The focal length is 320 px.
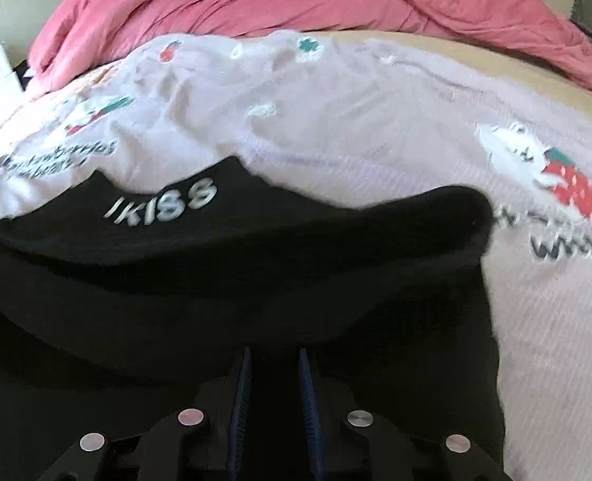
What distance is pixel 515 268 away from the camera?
0.170 metres

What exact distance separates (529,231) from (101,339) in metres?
0.278

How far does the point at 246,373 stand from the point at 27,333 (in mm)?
152

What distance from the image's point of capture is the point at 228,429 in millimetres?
66

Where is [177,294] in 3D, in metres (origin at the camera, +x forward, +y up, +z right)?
(0.157, -0.027, -0.061)

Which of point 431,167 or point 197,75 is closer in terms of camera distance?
point 431,167

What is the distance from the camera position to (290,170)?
9.33 inches

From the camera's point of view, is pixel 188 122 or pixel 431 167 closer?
pixel 431 167

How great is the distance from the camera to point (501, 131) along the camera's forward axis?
0.290 m

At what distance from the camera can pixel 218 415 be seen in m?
0.072

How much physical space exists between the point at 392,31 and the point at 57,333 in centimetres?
94.0

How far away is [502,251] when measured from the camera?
179 millimetres

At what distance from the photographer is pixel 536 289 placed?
0.520ft

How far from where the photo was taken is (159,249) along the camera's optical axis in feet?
0.545

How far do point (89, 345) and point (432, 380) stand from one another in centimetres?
16.7

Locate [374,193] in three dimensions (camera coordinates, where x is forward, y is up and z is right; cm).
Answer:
(21.4, 3.2, 5.3)

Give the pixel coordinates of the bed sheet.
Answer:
[384,140]

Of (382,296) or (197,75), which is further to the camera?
(197,75)
